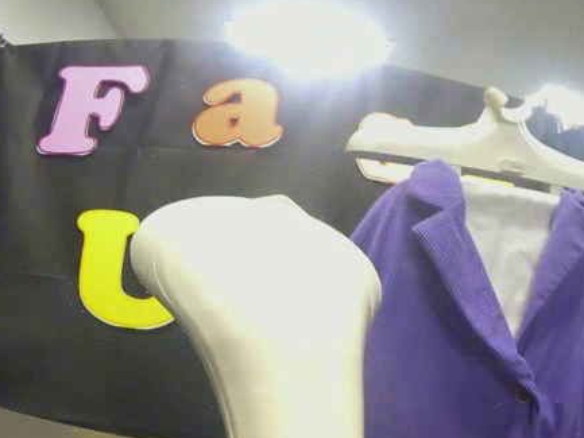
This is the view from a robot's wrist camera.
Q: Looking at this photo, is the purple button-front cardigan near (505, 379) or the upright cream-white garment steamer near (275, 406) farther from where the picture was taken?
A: purple button-front cardigan
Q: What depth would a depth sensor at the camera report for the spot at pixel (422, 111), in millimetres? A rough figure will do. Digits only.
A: 1167
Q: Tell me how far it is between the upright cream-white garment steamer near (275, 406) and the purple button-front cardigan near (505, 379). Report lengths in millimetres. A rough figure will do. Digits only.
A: 386
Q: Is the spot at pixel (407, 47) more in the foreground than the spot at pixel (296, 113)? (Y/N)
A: N
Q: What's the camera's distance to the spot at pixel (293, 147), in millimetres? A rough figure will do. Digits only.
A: 1123
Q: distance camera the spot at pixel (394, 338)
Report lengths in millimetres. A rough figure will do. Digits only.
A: 421
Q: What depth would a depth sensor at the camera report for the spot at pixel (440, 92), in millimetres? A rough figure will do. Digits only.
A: 1198
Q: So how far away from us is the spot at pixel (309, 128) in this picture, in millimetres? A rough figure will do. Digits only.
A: 1140
